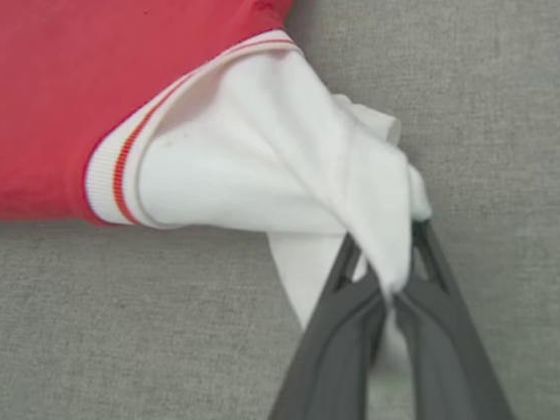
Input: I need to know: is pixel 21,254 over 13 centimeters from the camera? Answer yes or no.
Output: yes
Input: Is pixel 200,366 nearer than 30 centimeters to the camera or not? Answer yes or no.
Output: yes
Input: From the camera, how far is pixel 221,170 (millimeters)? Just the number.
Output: 141
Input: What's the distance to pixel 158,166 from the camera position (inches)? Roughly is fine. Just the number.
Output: 6
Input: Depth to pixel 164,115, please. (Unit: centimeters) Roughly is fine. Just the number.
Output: 16
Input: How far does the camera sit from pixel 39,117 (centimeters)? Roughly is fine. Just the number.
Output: 26
